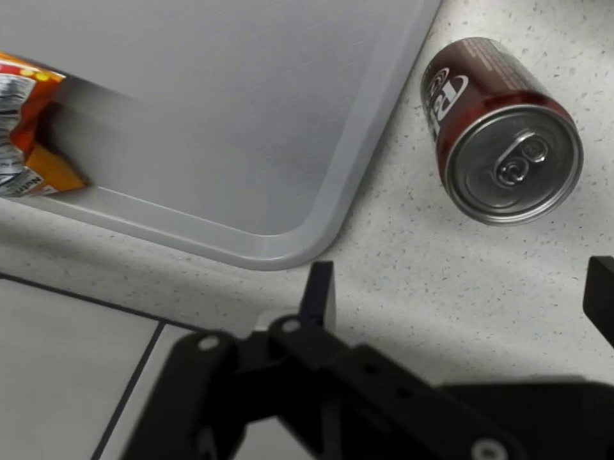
estimated width of the red can located at 499,137 ... 5.1 cm.
